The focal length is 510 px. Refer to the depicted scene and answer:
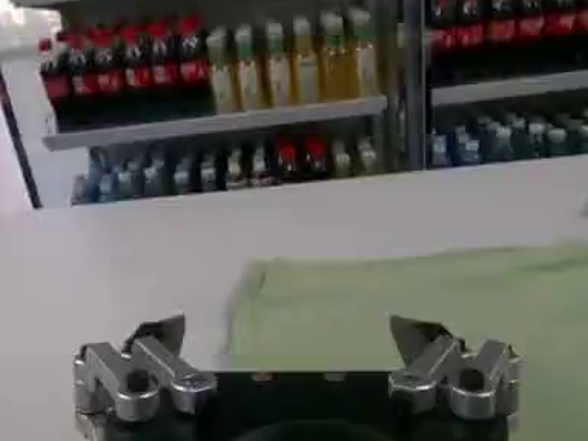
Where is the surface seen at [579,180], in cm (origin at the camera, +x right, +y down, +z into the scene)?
(29.9, -4.3, 55.3)

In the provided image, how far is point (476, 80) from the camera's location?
128.2 cm

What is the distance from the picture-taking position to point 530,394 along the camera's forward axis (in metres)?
0.30

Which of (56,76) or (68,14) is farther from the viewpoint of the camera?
(68,14)

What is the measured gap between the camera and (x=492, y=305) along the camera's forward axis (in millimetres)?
374

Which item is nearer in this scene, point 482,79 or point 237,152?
point 482,79

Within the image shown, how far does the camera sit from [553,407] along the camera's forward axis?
0.29m

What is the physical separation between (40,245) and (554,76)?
1.24 meters

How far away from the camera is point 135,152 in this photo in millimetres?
1527

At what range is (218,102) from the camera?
50.49 inches

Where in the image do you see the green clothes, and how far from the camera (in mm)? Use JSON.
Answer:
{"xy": [502, 318], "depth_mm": 360}

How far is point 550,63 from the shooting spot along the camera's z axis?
130.6 centimetres

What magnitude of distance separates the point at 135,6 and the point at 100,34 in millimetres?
253

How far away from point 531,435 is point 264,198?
0.37m

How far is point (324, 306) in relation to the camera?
15.33 inches

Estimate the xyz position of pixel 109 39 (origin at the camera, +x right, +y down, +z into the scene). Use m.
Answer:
(-0.470, -0.460, 1.237)

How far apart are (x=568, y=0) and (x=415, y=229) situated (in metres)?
1.07

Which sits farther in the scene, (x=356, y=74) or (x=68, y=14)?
(x=68, y=14)
